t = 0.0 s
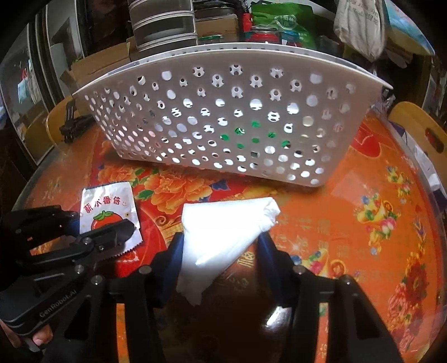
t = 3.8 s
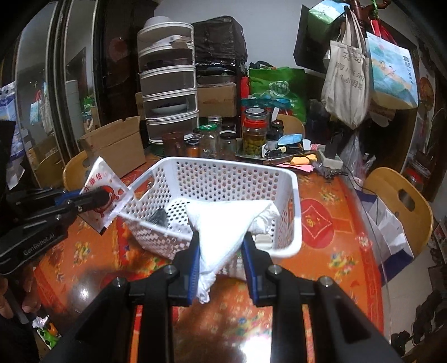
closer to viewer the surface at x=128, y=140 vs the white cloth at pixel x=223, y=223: The white cloth at pixel x=223, y=223
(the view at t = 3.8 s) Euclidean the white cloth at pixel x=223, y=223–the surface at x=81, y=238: 45.8 centimetres
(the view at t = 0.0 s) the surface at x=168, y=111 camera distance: 11.8 centimetres
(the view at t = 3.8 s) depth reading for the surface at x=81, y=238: 34.1 centimetres
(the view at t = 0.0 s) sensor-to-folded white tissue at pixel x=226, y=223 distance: 11.9 centimetres
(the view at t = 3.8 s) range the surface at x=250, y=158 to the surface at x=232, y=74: 62.7 centimetres
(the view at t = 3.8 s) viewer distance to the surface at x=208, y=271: 10.3 centimetres
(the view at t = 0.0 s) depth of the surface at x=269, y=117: 10.2 centimetres
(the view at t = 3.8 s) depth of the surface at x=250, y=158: 65.7 centimetres
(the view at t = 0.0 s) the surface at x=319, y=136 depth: 10.2 centimetres
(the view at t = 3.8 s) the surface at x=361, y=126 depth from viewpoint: 62.0 centimetres
